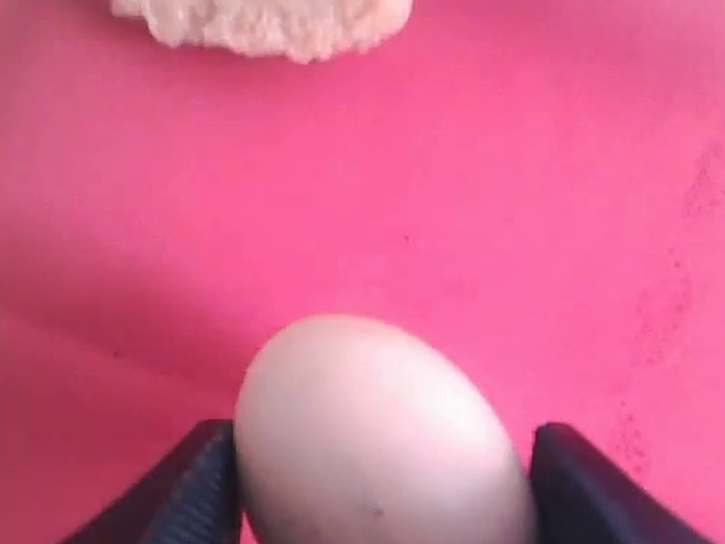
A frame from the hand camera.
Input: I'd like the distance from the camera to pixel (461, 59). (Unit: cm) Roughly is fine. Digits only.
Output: 17
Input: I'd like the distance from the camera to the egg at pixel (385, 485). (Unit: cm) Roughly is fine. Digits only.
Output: 9
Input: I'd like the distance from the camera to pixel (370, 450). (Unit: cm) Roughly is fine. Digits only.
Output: 10
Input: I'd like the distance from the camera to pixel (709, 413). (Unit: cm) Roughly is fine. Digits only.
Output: 16
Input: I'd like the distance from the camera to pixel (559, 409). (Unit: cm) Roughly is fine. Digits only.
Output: 16
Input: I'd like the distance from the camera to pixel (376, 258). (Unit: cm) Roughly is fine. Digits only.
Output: 16
